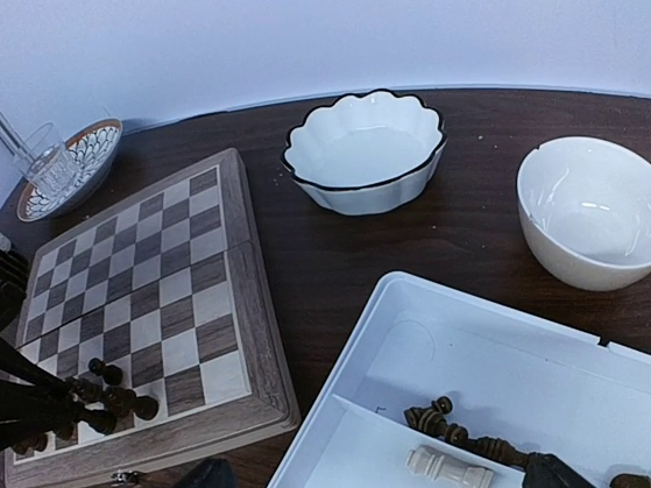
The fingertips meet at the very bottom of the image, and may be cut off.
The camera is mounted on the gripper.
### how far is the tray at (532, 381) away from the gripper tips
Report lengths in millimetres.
About 164 mm.

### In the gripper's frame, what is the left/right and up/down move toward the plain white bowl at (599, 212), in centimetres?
Right by 17.0 cm and up by 2.3 cm.

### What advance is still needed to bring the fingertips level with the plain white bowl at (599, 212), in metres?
About 0.200 m.

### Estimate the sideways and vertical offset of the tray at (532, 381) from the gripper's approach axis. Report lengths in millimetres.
Right by 96 mm and down by 64 mm.

